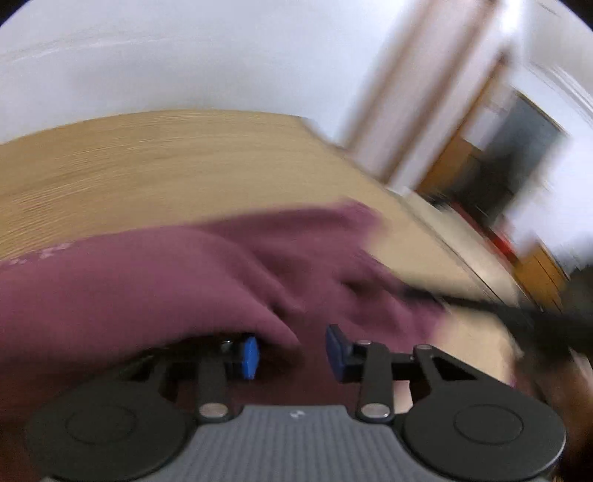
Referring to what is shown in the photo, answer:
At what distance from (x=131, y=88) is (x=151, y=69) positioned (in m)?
0.054

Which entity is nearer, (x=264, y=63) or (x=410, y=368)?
(x=410, y=368)

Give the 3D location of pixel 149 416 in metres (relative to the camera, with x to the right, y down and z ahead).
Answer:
(-0.035, 0.038, 0.050)

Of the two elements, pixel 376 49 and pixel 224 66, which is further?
pixel 376 49

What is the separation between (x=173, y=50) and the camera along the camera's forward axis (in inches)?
15.49

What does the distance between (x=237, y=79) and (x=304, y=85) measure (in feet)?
0.764

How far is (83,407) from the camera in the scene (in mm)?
46

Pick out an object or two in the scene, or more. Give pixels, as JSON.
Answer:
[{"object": "mat", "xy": [148, 166]}]

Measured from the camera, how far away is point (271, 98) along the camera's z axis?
2.187ft

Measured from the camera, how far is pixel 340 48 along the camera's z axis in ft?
2.165

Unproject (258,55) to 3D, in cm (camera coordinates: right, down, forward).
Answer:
(-9.3, -48.0, 53.3)

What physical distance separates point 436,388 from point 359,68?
39.33 inches

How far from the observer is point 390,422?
5.5cm

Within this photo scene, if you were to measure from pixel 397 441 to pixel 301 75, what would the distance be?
2.707 ft

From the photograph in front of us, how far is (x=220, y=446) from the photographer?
45 millimetres

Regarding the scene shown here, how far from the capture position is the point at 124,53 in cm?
32.6

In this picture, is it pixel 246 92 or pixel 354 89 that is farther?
pixel 354 89

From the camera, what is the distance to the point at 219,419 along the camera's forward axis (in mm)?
54
